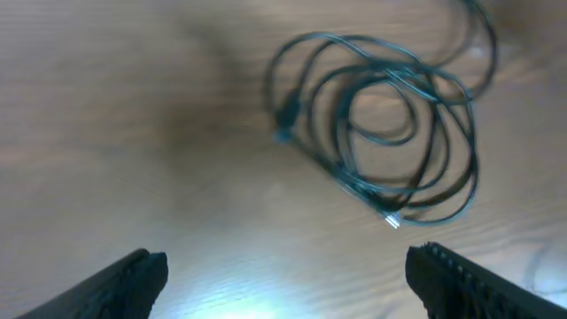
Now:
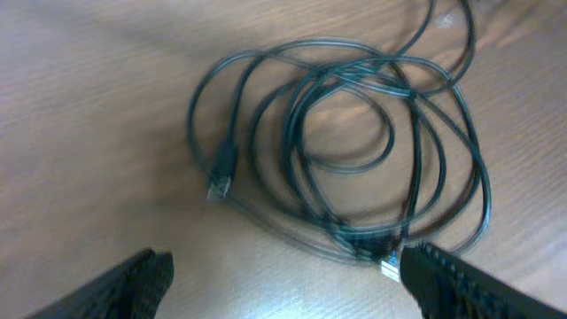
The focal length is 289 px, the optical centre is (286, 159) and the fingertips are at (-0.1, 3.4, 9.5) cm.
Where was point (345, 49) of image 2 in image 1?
[397, 52]
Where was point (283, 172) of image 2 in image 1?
[330, 132]
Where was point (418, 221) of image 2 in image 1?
[418, 196]
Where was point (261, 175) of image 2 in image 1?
[314, 130]
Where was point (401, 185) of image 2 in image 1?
[412, 166]
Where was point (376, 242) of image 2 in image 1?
[385, 200]
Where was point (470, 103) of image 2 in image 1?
[478, 120]
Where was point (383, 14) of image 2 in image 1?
[430, 33]
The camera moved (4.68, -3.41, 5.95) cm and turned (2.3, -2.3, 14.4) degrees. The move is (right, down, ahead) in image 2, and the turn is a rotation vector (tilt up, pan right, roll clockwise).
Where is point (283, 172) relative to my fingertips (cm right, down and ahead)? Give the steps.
In image 1: (330, 132)
Lens distortion: small
Without the rotation = (330, 132) rotated by (-2.3, 2.3, -14.4) degrees = (335, 132)
Shift in x = 335 - 283 = 52 px
Pixels from centre = 335 - 286 = 49 px
Depth = (focal length × move right - pixels from centre × move ahead) / shift = (289 × 4.68 - 49 × 5.95) / 52 = (1352.52 - 291.55) / 52 = 1060.97 / 52 = 20.4 cm
Right of the camera = (x - centre x) × depth / focal length = (283 - 286) × 20.4 / 289 = -0.2 cm
Down from the camera = (y - centre y) × depth / focal length = (172 - 159) × 20.4 / 289 = 0.9 cm
Offset = (right, down, depth) - fingertips = (-0.2, 0.9, 20.4) - (-0.1, 3.4, 9.5) = (-0.1, -2.5, 10.9) cm
Would the fingertips close on that exact spot? no
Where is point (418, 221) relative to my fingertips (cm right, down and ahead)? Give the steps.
In image 1: (418, 196)
Lens distortion: small
Without the rotation = (418, 196) rotated by (-2.3, 2.3, -14.4) degrees = (439, 172)
Shift in y = 172 - 221 = -49 px
Pixels from centre = 172 - 159 = 13 px
Depth = (focal length × move down - pixels from centre × move ahead) / shift = (289 × (-3.41) - 13 × 5.95) / (-49) = (-985.49 - 77.35) / (-49) = -1062.84 / (-49) = 21.7 cm
Right of the camera ≈ 10.0 cm
Down from the camera ≈ 4.7 cm
Offset = (right, down, depth) - fingertips = (10.0, 4.7, 21.7) - (-0.1, 3.4, 9.5) = (10.1, 1.3, 12.2) cm
Would the fingertips close on that exact spot? no
